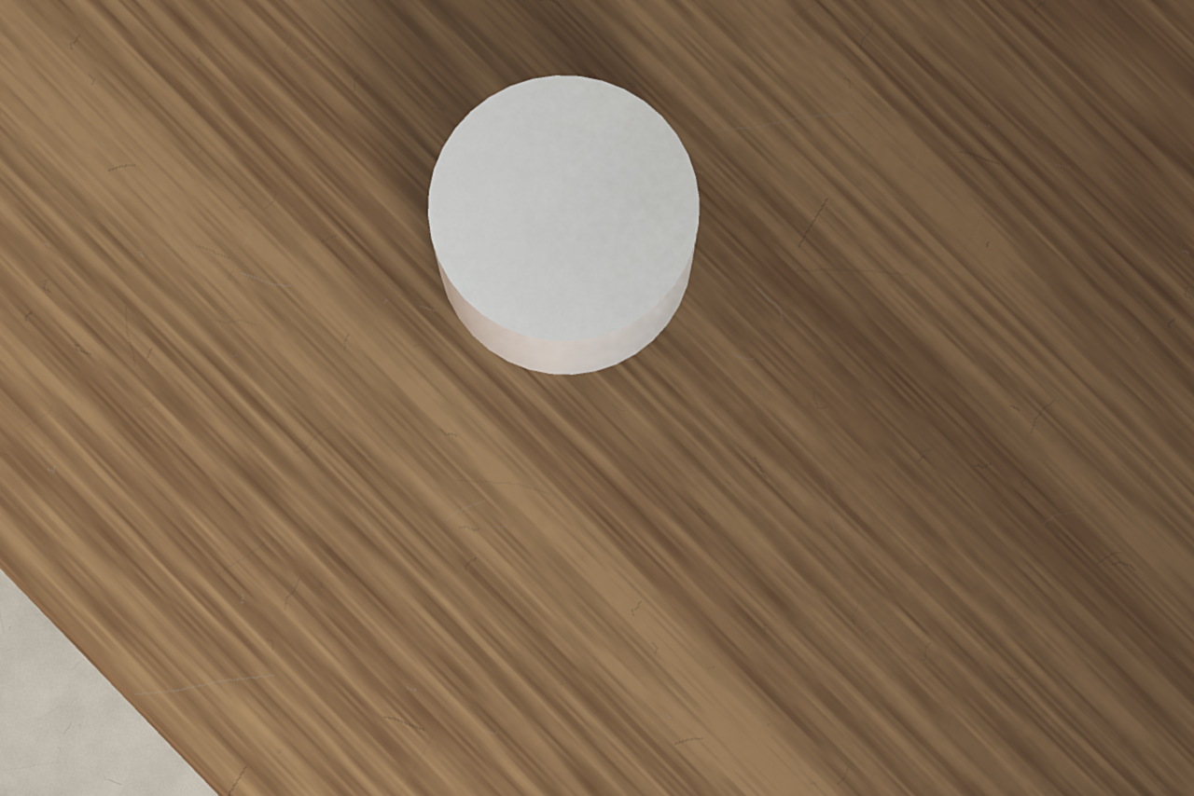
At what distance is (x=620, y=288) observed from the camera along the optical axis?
1.994ft

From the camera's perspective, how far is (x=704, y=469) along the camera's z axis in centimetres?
64.5

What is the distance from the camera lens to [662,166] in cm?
61.1

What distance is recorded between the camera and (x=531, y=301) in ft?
1.992

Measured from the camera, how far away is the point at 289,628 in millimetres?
639

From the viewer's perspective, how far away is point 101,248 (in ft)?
2.138

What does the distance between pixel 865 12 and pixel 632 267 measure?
0.092m

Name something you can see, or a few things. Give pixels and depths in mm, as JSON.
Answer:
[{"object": "cylinder", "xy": [564, 223], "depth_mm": 610}]

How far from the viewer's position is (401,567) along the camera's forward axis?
2.105 ft

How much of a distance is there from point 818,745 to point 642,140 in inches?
5.19

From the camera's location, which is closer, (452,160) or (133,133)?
(452,160)

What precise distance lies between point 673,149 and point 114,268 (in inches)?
4.99

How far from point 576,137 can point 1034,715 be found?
15.4cm

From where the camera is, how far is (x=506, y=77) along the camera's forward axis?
658 mm

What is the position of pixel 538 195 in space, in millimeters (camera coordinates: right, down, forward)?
(-12, -41, 611)

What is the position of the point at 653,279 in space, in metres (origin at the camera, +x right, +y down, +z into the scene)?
(0.011, -0.024, 0.608)

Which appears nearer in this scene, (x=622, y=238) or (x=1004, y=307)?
(x=622, y=238)

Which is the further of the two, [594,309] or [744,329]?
[744,329]
